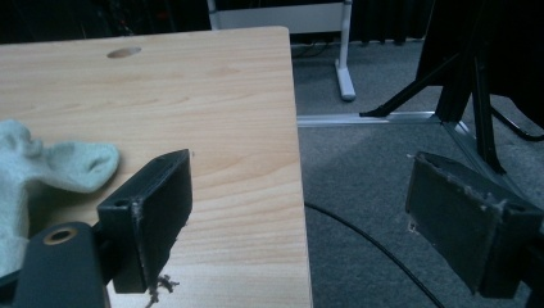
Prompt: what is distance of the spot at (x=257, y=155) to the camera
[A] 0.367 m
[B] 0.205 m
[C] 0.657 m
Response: [B] 0.205 m

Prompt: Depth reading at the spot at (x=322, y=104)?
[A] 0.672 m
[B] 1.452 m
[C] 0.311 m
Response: [B] 1.452 m

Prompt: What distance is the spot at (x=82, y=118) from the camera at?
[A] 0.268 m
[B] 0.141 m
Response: [A] 0.268 m

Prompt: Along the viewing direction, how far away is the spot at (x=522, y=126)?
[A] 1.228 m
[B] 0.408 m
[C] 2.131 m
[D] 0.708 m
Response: [A] 1.228 m

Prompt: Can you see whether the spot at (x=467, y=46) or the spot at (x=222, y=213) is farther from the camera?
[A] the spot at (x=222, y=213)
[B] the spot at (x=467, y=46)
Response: [B] the spot at (x=467, y=46)

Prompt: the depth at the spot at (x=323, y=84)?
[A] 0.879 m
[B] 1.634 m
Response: [B] 1.634 m

